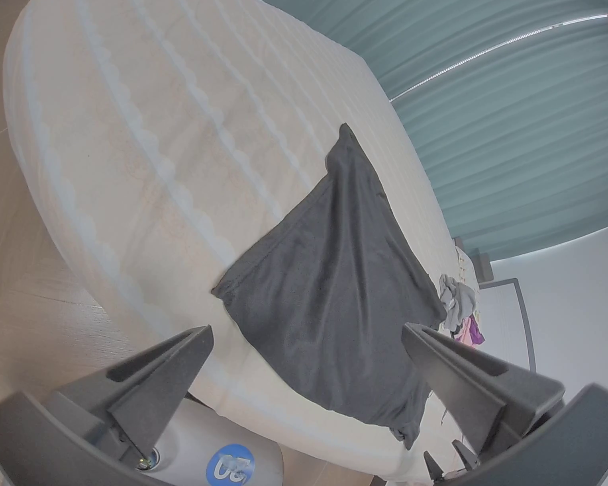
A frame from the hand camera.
Which is nearer to us in this shot, the spot at (332, 92) or the spot at (129, 310)?
Of the spot at (129, 310) and the spot at (332, 92), the one nearer the lens is the spot at (129, 310).
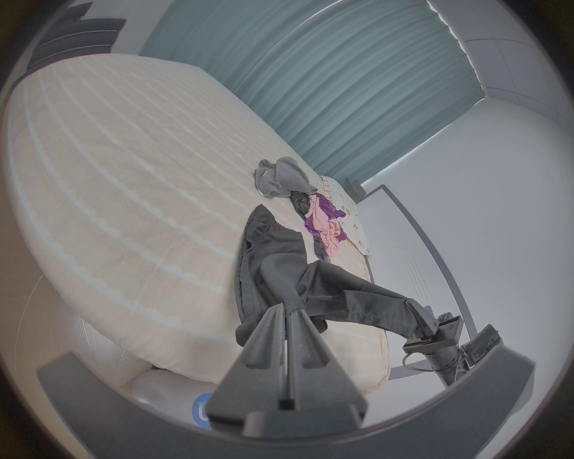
Which is nearer to us in this shot, the spot at (254, 194) or the spot at (354, 190)?
Of the spot at (354, 190) and the spot at (254, 194), the one nearer the lens is the spot at (254, 194).
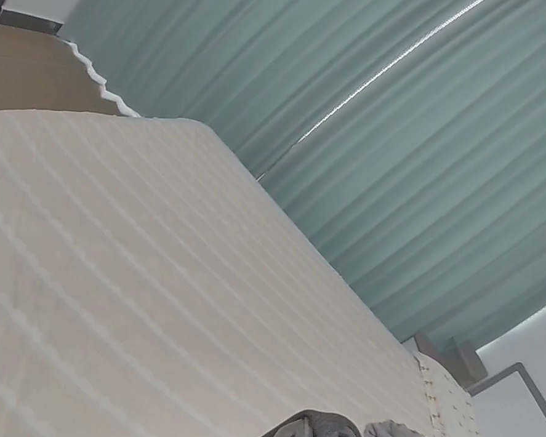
Which is nearer to us in this shot, the spot at (281, 39) or the spot at (53, 413)?
Of the spot at (53, 413) and the spot at (281, 39), the one nearer the lens is the spot at (53, 413).
